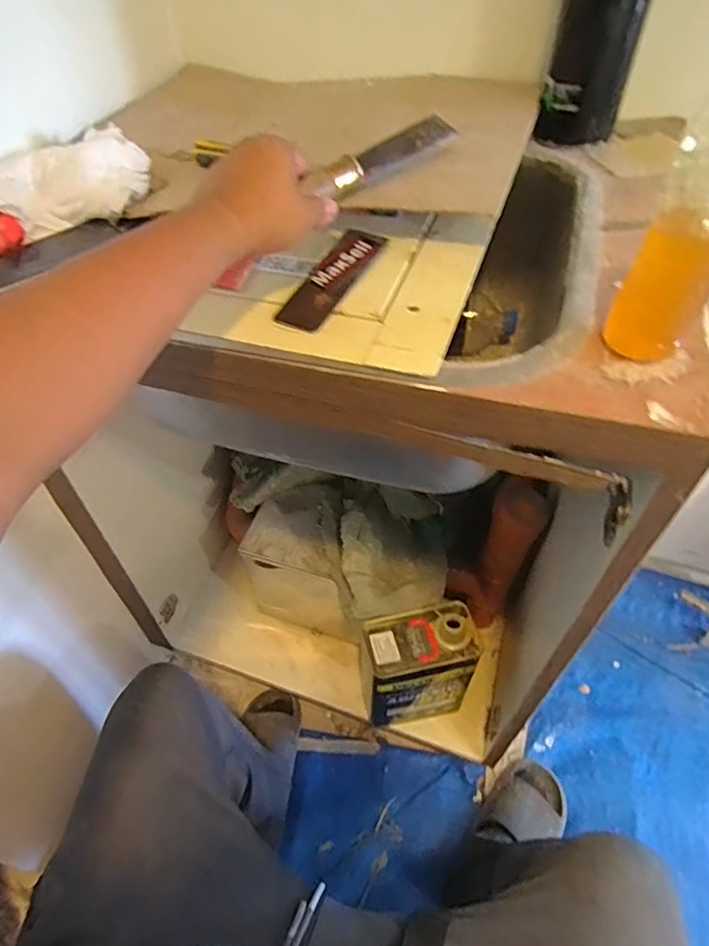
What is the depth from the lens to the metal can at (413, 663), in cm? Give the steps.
Edges: (421, 609), (421, 718)
Physical span parallel to the image plane ≈ 17.9 cm
Span in pixels = 718 - 609 = 109 px
Focal length ≈ 540 px
Distance from the camera = focal length × physical span / span in pixels = 540 × 17.9 / 109 = 88.7 cm
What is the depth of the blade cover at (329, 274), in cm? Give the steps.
Edges: (368, 234), (292, 328)
Physical span parallel to the image plane ≈ 10.3 cm
Span in pixels = √((368 - 292)² + (328 - 234)²) = 121 px
Distance from the camera = focal length × physical span / span in pixels = 540 × 10.3 / 121 = 46.0 cm
